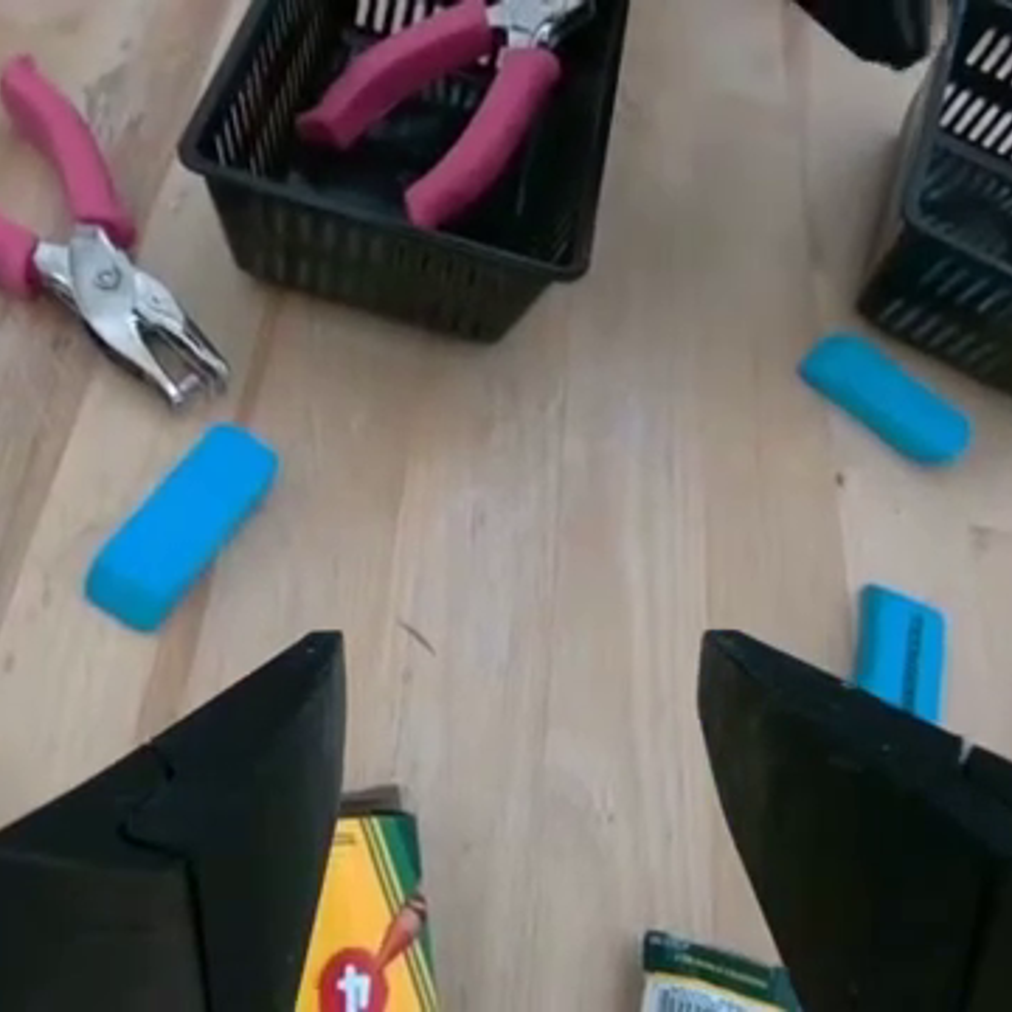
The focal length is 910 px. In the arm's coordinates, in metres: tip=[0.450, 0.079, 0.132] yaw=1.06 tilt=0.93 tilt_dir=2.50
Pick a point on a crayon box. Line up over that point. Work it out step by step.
Crayon box: pixel (349, 968)
Going straight down, the gripper lands at: (397, 851)
Gap right in the picture ≈ -0.009 m
Gap up in the picture ≈ -0.025 m
Picture right, in the arm's axes = (cos(yaw), sin(yaw)) = (cos(1.06), sin(1.06)) = (0.489, 0.872)
Picture up, in the arm's axes = (-sin(yaw), cos(yaw)) = (-0.872, 0.489)
Move = gap right * picture right + gap up * picture up = -0.009 * (0.489, 0.872) + (-0.025) * (-0.872, 0.489) = (0.017, -0.020) m
Target = tip + move = (0.450, 0.079) + (0.017, -0.020) = (0.467, 0.059) m
Length of the move = sqrt(0.017^2 + (-0.020)^2) = 0.026 m
Lined up before moving (within 0.02 m)? 0.026 >= 0.02, so no
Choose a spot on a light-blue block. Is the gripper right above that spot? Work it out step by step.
Light-blue block: pixel (178, 527)
Going straight down, the gripper lands at: (397, 851)
Gap right in the picture ≈ -0.059 m
Gap up in the picture ≈ 0.076 m
Picture right, in the arm's axes = (cos(yaw), sin(yaw)) = (cos(1.06), sin(1.06)) = (0.489, 0.872)
Picture up, in the arm's axes = (-sin(yaw), cos(yaw)) = (-0.872, 0.489)
Move = gap right * picture right + gap up * picture up = -0.059 * (0.489, 0.872) + 0.076 * (-0.872, 0.489) = (-0.095, -0.014) m
Target = tip + move = (0.450, 0.079) + (-0.095, -0.014) = (0.355, 0.065) m
Length of the move = sqrt((-0.095)^2 + (-0.014)^2) = 0.096 m
Lined up (within 0.02 m)? 0.096 >= 0.02, so no
